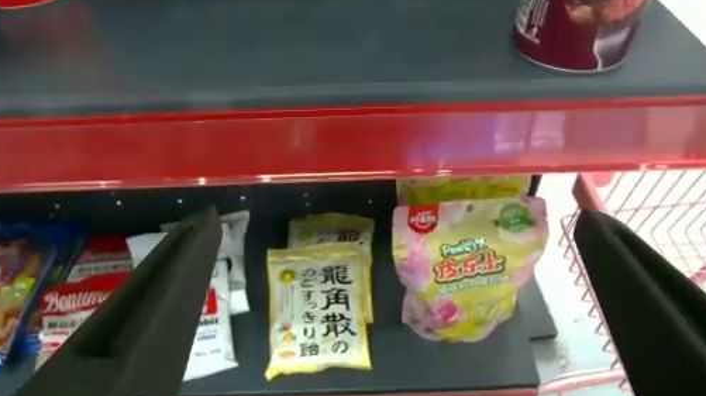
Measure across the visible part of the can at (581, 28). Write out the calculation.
Physical span ≈ 7.7 cm
Endpoints: (515, 28), (637, 28)
Span in pixels = 637 - 515 = 122 px
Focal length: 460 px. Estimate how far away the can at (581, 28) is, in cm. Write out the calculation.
Depth = focal length · physical span / span in pixels = 460 · 7.7 / 122 = 29.0 cm
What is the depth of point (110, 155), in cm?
28.1
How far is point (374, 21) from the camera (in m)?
0.336
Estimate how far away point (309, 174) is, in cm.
29.6
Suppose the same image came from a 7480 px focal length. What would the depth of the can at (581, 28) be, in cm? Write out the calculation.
Depth = focal length · physical span / span in pixels = 7480 · 7.7 / 122 = 472.1 cm
